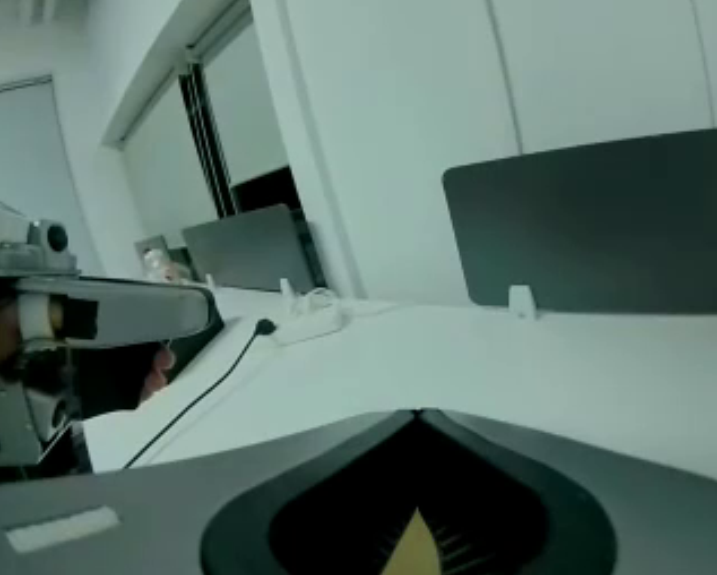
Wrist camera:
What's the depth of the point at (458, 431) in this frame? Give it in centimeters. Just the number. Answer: 9.6
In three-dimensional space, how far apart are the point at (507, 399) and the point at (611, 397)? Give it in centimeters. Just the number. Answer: 11.8
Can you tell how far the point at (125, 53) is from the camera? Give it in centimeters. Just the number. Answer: 133.5
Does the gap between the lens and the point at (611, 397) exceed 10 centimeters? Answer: yes
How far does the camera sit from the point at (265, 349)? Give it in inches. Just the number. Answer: 27.4
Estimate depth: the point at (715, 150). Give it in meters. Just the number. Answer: 0.228
